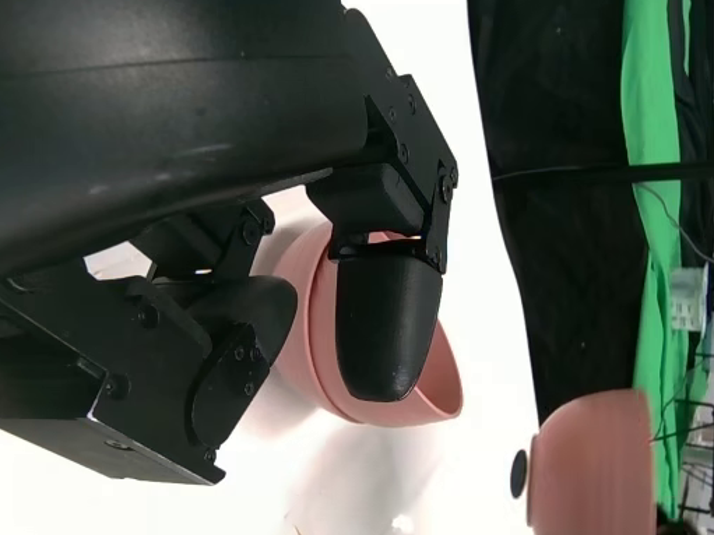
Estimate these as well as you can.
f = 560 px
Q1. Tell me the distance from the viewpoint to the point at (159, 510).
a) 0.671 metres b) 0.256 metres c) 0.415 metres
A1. b

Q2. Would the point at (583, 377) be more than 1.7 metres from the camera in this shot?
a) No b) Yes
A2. a

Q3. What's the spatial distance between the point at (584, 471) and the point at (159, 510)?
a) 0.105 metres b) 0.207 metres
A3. b

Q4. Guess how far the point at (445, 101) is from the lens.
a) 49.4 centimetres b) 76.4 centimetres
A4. a

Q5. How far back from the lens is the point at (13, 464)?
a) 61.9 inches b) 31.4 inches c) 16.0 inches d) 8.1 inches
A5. d

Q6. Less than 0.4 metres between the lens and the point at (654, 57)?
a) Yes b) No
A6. b

